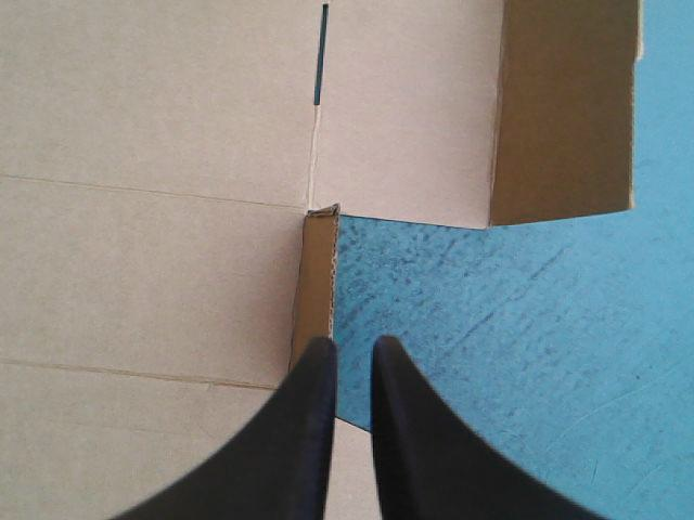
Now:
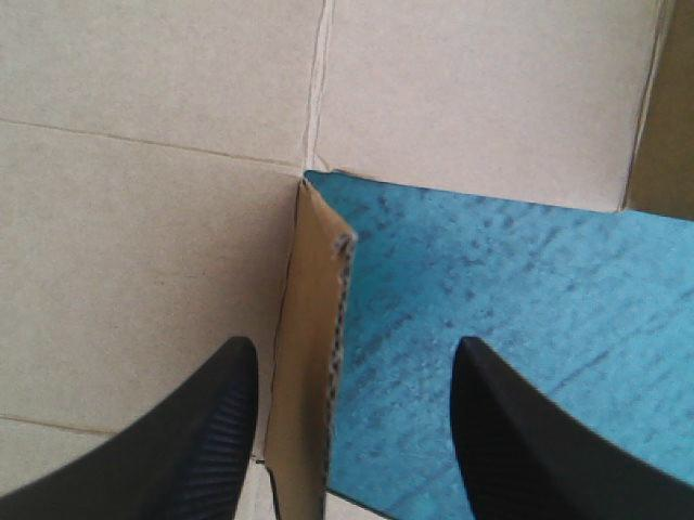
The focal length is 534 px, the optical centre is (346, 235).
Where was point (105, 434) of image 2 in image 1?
[185, 381]
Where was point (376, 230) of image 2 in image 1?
[350, 244]
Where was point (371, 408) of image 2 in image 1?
[352, 356]
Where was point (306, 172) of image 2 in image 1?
[308, 211]
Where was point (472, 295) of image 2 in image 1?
[409, 281]
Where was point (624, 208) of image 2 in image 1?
[489, 225]
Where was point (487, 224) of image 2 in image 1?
[414, 239]
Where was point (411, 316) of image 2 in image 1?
[374, 296]
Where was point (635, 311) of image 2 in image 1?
[505, 286]
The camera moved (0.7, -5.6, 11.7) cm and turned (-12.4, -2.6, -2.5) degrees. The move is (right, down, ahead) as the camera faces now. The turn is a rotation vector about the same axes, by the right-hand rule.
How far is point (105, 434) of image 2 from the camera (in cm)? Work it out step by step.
In image 1: (185, 381)
Lens distortion: small
With the camera's turn undone = (185, 381) rotated by (12.4, 2.6, 2.5) degrees = (212, 255)
Disparity in y = 255 − 434 = -179 px
Pixels from centre = 255 − 235 = 20 px
Depth = (focal length × move down − pixels from centre × move ahead) ÷ disparity = (534 × (-5.6) − 20 × 11.7) ÷ (-179) = (-2990.4 − 234) ÷ (-179) = -3224.4 ÷ (-179) = 18.0 cm
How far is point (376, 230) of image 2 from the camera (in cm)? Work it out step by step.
In image 1: (350, 244)
Lens distortion: small
With the camera's turn undone = (350, 244) rotated by (12.4, 2.6, 2.5) degrees = (377, 128)
Disparity in y = 128 − 230 = -102 px
Pixels from centre = 128 − 235 = -107 px
Depth = (focal length × move down − pixels from centre × move ahead) ÷ disparity = (534 × (-5.6) − (-107) × 11.7) ÷ (-102) = (-2990.4 − (-1251.9)) ÷ (-102) = -1738.5 ÷ (-102) = 17.0 cm
